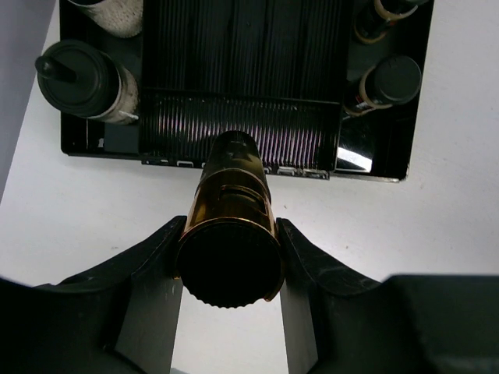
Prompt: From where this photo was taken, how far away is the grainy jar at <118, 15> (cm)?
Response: 30.5 centimeters.

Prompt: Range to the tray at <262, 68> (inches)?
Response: 13.8 inches.

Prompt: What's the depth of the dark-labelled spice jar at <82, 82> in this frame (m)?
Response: 0.258 meters.

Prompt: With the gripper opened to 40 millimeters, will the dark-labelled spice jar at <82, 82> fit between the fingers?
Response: No.

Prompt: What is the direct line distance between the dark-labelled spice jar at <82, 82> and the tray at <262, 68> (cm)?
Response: 19.1 centimeters.

